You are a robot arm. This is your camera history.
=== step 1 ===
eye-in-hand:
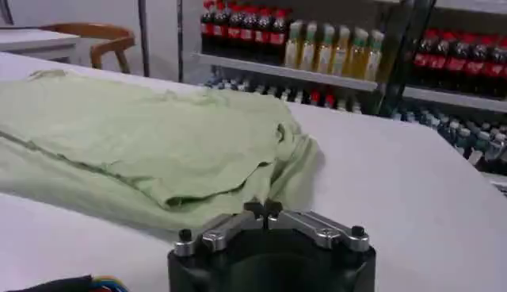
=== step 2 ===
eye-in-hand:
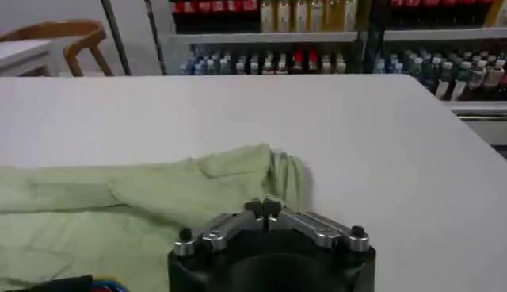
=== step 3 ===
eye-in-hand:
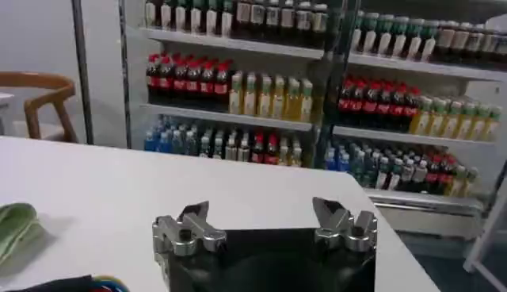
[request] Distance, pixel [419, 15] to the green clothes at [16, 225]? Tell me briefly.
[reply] It comes to 1809 millimeters.
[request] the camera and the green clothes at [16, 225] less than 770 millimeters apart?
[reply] Yes.
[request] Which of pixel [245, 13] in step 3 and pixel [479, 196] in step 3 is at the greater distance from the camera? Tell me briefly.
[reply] Pixel [479, 196] in step 3 is farther.
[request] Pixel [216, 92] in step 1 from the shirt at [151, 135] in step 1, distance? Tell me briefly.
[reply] I get 223 millimeters.
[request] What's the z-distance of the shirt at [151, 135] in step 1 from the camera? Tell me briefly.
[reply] Close to 365 millimeters.
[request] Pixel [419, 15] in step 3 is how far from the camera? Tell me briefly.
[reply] It's roughly 1407 millimeters from the lens.
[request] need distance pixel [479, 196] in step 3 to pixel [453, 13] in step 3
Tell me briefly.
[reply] Around 1046 millimeters, point to point.
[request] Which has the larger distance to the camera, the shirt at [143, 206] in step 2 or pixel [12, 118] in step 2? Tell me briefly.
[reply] Pixel [12, 118] in step 2 is further.
